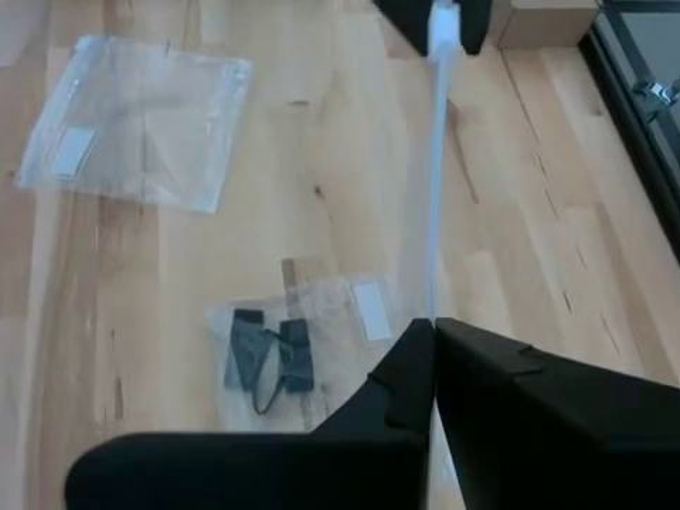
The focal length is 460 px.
**Question:** Which is further into the scene, pixel [529, 108] or pixel [245, 190]? Reply in plain English.
**Answer:** That would be pixel [529, 108].

**Question:** Okay, pixel [13, 386] versus pixel [41, 186]: which one's closer to the camera? Reply in plain English.
**Answer:** Pixel [13, 386] sits closer.

**Question:** What's the camera's distance to pixel [295, 26] (mm)? No need to be exact. Reply in plain English.
**Answer:** About 471 mm.

**Question:** Estimate the camera's range to pixel [407, 176]. In mm, please. No need to be exact. Reply in plain English.
**Answer:** 411 mm.

**Question:** Pixel [245, 190] from pixel [295, 26], distance (mm)? No need to be exact. Reply in plain English.
**Answer:** 197 mm or so.

